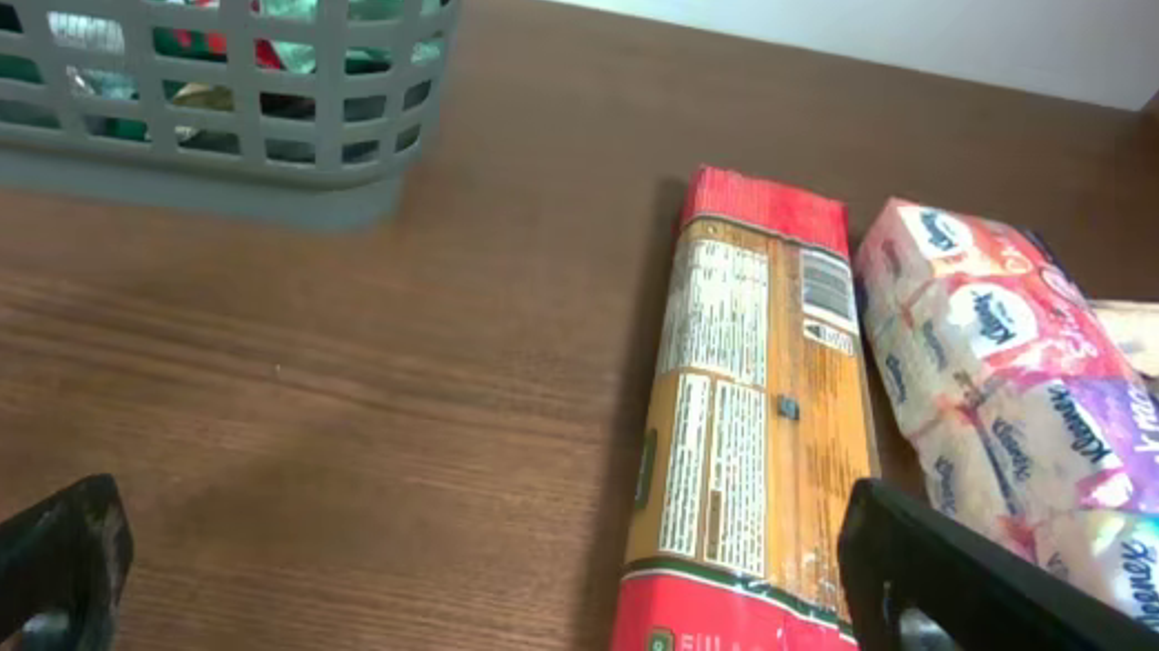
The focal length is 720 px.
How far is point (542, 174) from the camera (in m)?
0.406
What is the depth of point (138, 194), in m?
0.331
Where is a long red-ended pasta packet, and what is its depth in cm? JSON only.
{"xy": [756, 454], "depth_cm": 24.8}
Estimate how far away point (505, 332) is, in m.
0.314
